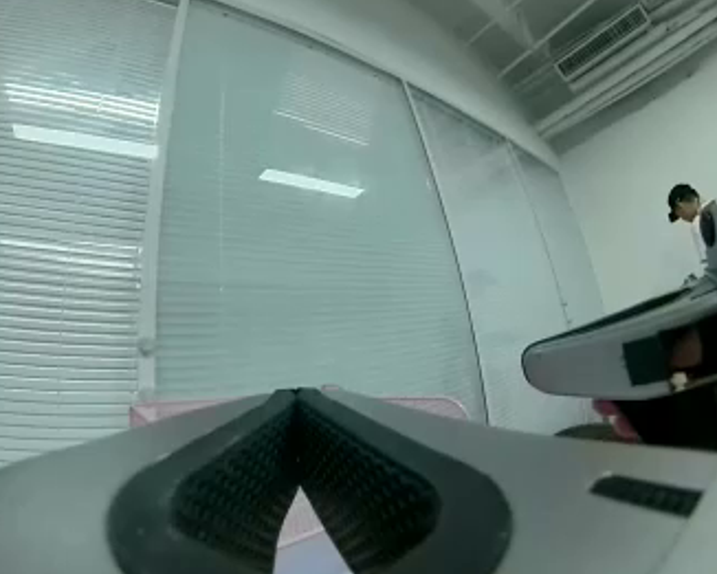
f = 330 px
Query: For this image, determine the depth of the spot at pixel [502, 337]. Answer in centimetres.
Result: Around 138.3 centimetres.
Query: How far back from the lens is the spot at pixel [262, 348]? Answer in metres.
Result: Around 0.736 metres.
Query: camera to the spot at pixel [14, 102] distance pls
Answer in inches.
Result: Around 16.9 inches.
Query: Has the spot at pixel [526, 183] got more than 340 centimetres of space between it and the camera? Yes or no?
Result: No.
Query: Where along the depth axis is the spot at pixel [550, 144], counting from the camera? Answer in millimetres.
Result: Around 2881 millimetres.
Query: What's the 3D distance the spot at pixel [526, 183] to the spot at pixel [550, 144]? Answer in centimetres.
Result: Around 122.3 centimetres.
